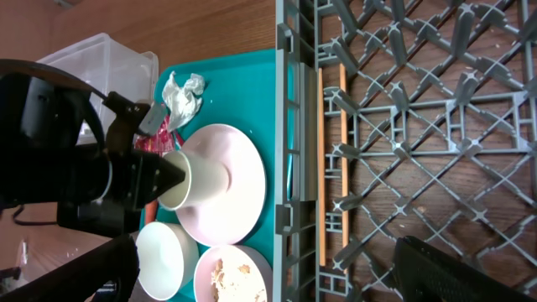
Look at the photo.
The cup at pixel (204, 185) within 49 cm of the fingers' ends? Yes.
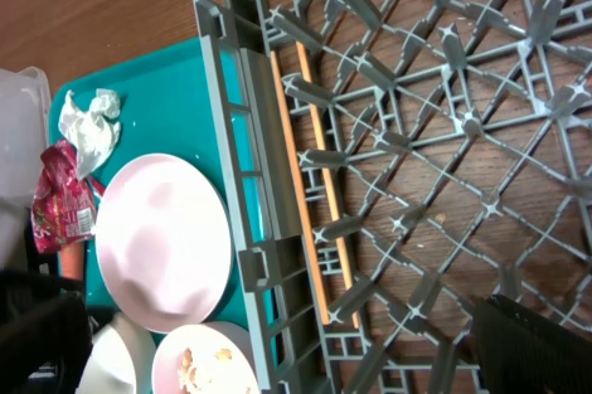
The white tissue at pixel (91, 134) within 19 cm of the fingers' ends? No.
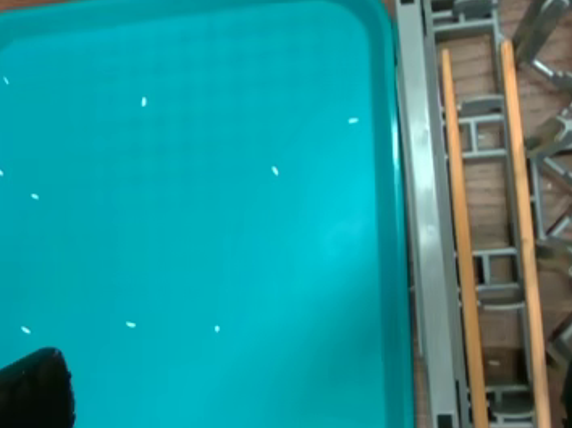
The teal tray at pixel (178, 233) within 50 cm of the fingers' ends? Yes.
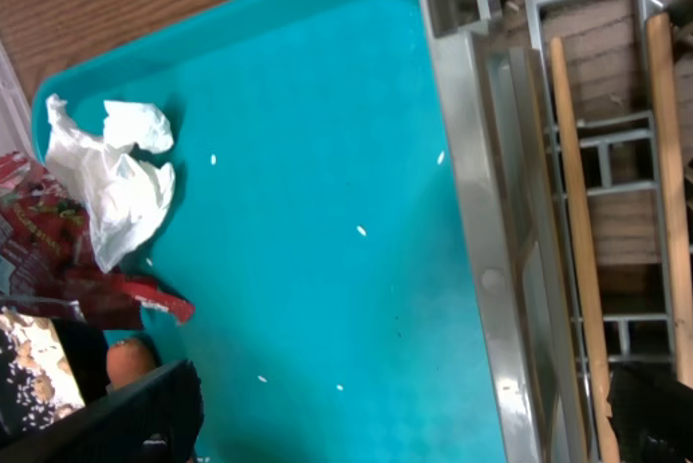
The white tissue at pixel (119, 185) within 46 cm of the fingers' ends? Yes.
